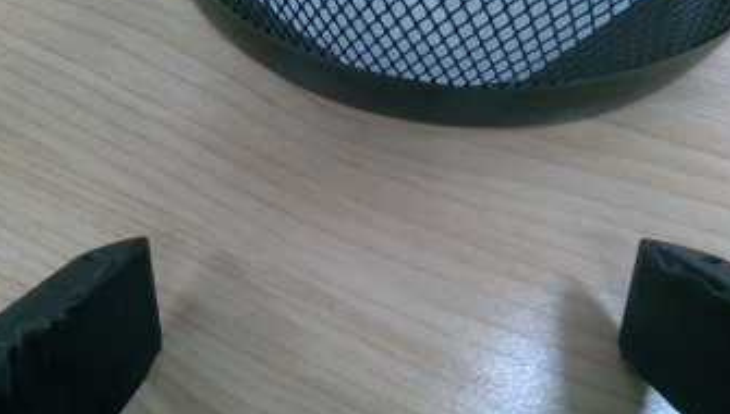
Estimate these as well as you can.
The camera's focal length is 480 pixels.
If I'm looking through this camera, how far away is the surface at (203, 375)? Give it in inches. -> 3.9 in
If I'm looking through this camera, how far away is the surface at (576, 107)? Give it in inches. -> 4.8 in
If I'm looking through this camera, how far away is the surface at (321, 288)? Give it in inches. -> 4.2 in
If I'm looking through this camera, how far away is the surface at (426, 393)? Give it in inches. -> 3.8 in
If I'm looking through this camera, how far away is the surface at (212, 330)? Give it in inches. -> 4.0 in
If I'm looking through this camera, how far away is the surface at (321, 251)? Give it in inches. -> 4.4 in
